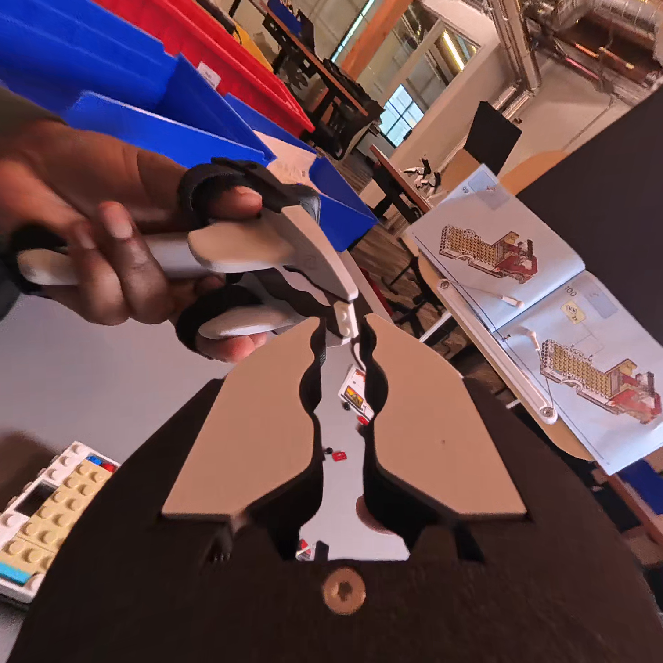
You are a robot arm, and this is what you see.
Point (575, 85) is at a depth of four thousand two hundred seventy-six millimetres.
The distance from the camera to point (486, 465) is seventy millimetres.
Point (466, 102) appears at a camera distance of four thousand seven hundred twenty-one millimetres.
A straight line from the open instruction booklet at (562, 318) to point (278, 119) would be six hundred eighty-four millimetres long.
Between point (575, 85) and point (190, 393), the distance is five thousand eight hundred eighty-six millimetres.
